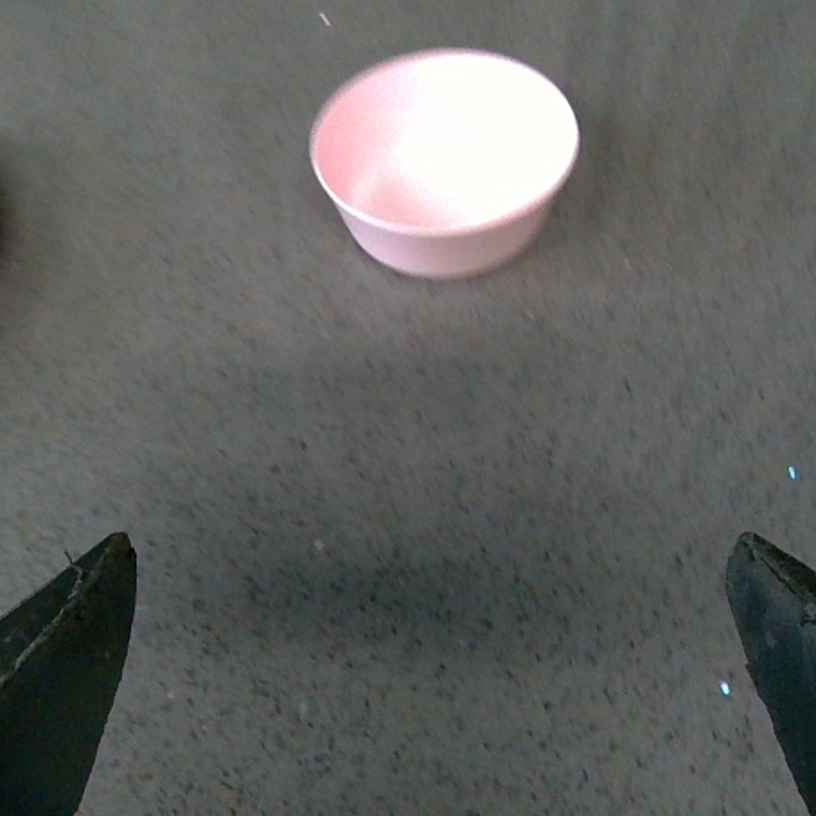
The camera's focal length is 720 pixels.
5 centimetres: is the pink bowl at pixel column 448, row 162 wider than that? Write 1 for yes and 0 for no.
1
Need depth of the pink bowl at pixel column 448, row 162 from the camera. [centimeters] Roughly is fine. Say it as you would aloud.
Thirty-eight centimetres
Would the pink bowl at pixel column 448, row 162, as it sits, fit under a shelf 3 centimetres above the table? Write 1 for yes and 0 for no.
0
